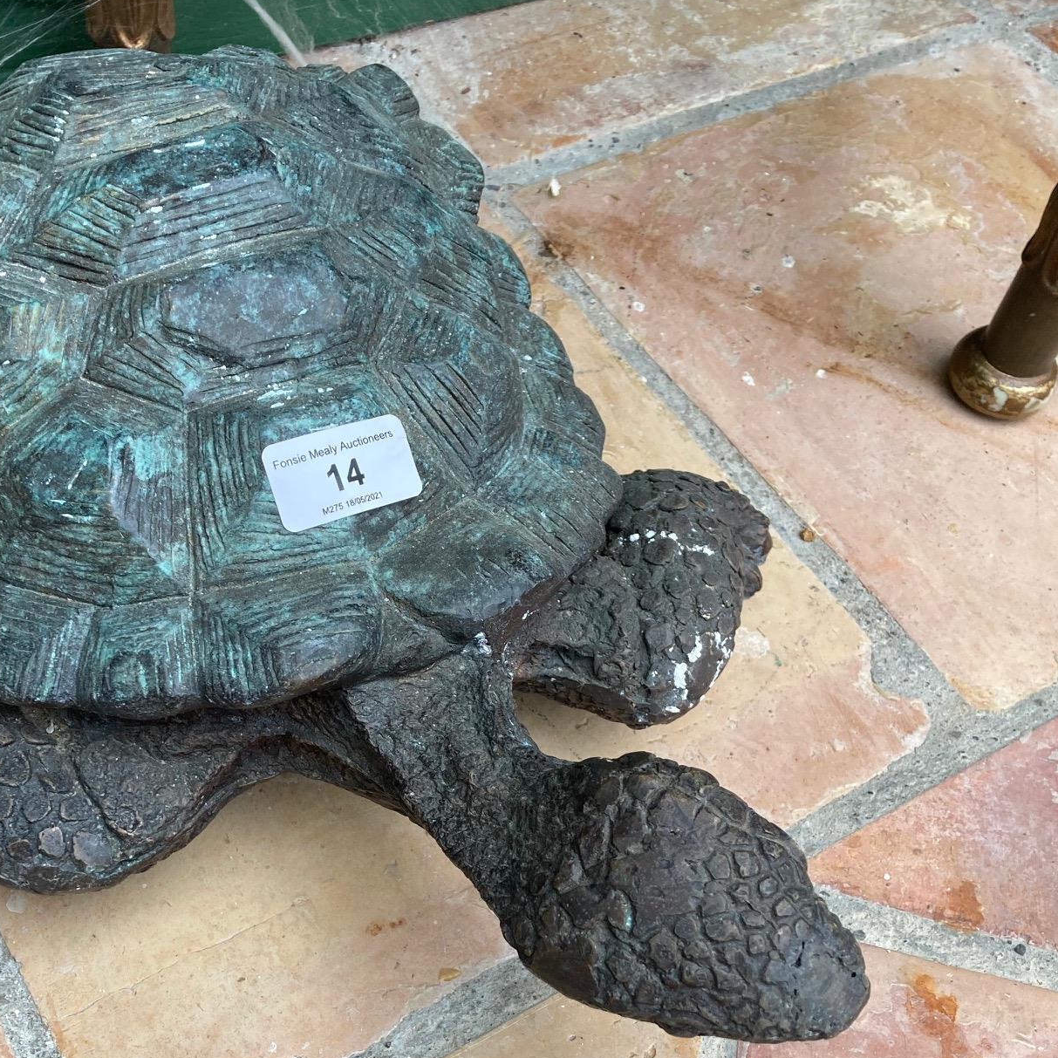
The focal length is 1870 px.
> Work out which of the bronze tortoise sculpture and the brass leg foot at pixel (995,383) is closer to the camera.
The bronze tortoise sculpture.
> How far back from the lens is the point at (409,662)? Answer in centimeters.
Approx. 62.0 cm.
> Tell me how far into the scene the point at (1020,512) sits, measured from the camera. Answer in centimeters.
Approx. 82.8 cm.
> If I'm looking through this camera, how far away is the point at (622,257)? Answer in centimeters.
Approx. 89.4 cm.
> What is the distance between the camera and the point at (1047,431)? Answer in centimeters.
Approx. 85.8 cm.
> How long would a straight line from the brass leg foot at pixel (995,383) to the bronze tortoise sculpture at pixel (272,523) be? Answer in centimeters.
Approx. 39.3 cm.
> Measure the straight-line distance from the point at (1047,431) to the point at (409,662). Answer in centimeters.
Approx. 39.3 cm.
